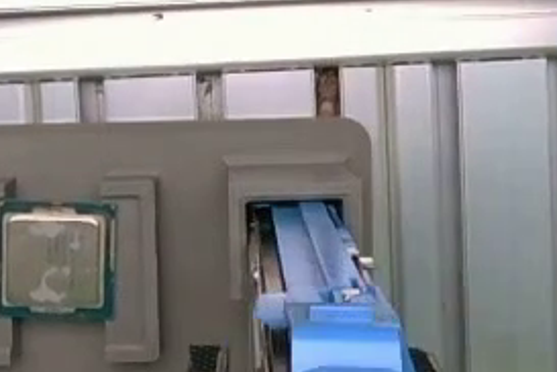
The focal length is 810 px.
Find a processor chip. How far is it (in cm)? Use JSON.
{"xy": [56, 258], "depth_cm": 25.6}
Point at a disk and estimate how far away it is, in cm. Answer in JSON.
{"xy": [311, 274], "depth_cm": 17.2}
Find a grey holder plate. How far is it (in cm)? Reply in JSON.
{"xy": [160, 162], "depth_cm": 26.9}
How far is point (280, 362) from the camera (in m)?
0.134
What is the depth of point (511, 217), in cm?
28.0
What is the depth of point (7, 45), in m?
0.274
